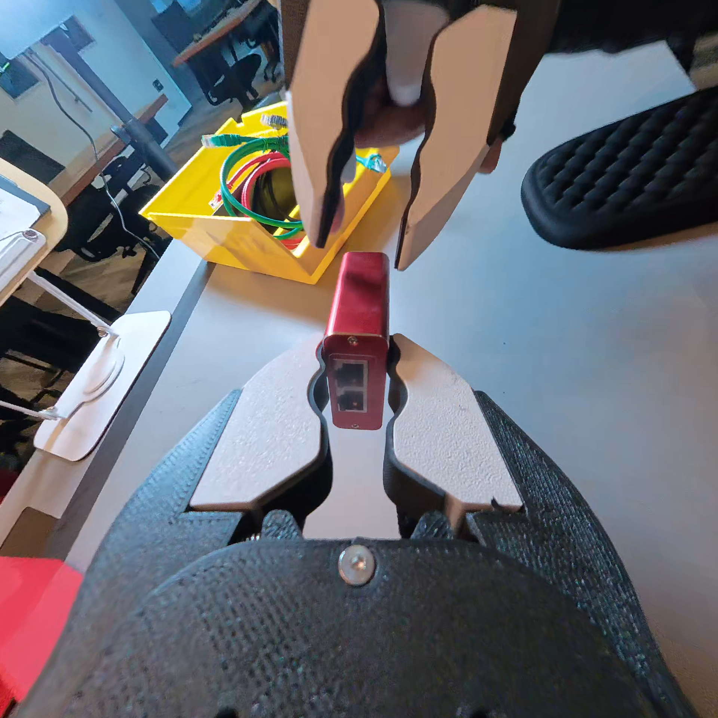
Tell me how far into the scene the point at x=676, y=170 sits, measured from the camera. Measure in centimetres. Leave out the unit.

21.2

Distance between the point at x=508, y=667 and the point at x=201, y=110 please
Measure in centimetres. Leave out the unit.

674.1

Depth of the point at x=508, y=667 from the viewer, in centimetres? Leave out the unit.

4.0

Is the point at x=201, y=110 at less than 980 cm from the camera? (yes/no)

yes

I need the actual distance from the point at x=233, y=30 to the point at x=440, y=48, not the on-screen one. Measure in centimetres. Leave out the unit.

367.6

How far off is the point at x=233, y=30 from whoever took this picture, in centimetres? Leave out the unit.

248.5

